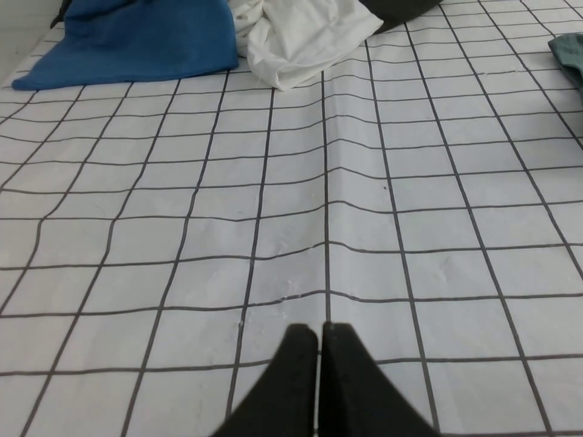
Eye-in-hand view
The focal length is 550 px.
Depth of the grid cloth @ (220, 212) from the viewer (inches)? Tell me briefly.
Close to 15.0 inches.
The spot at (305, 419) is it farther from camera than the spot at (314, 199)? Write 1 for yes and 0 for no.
0
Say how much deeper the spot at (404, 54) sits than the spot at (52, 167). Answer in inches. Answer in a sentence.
That's about 4.6 inches.
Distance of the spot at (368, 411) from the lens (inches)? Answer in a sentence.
The camera is 3.1 inches from the spot at (368, 411).
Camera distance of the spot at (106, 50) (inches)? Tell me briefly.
24.8 inches or so.
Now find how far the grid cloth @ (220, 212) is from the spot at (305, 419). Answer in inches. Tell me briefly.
~12.1 inches
